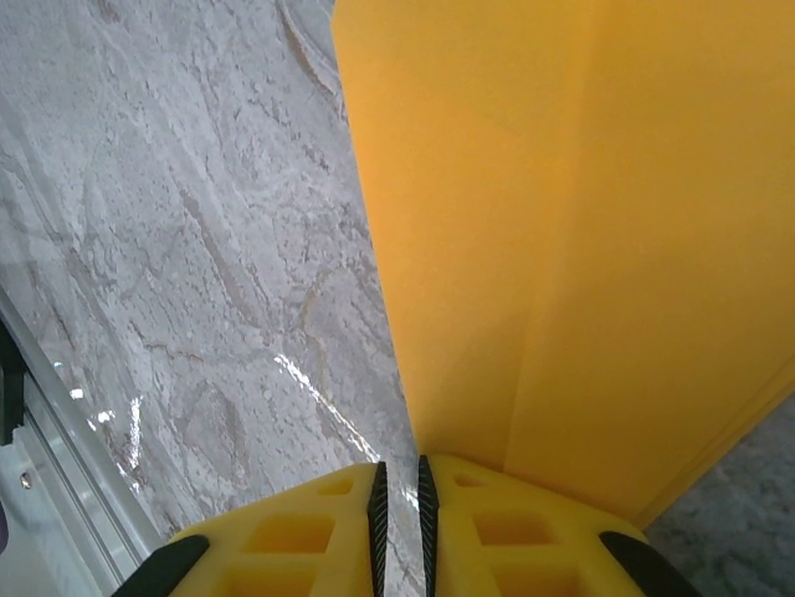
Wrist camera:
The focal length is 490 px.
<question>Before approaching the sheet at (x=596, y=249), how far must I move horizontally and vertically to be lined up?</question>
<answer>Right 1.1 inches, up 1.9 inches.</answer>
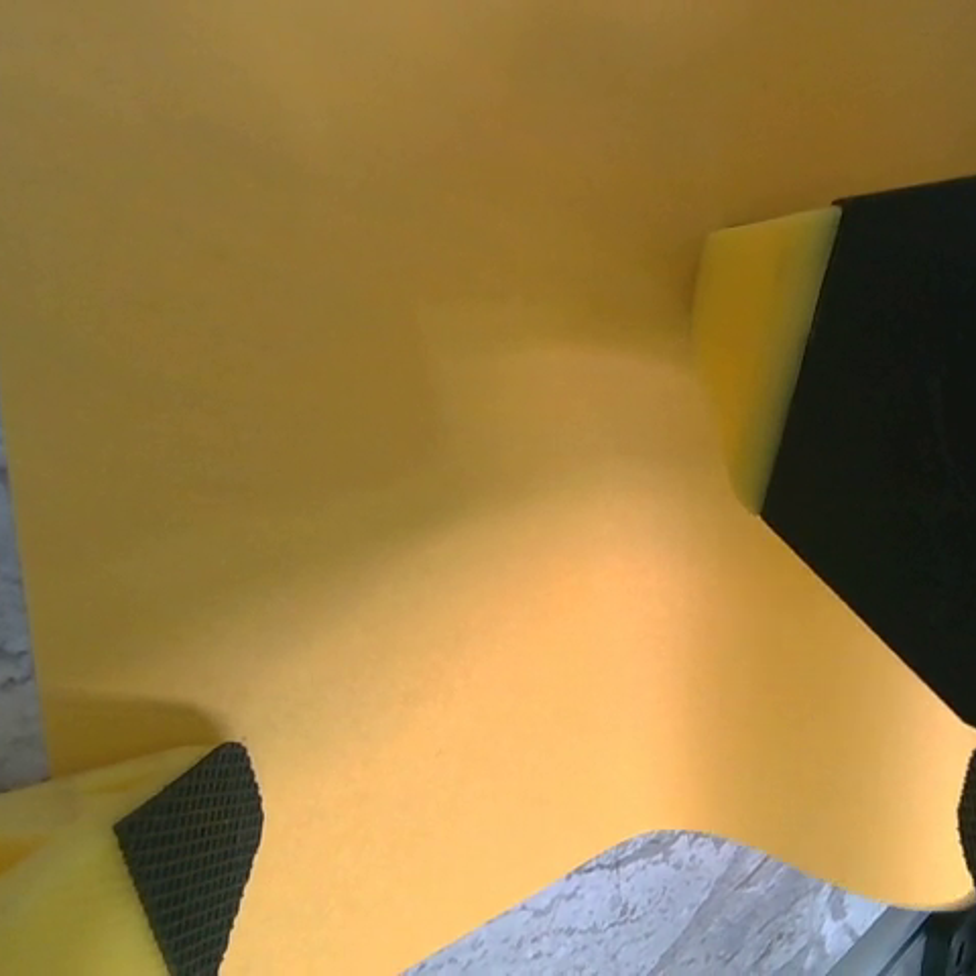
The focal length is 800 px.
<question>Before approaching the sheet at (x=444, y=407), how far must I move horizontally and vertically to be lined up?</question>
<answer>Left 0.9 inches, up 1.4 inches.</answer>
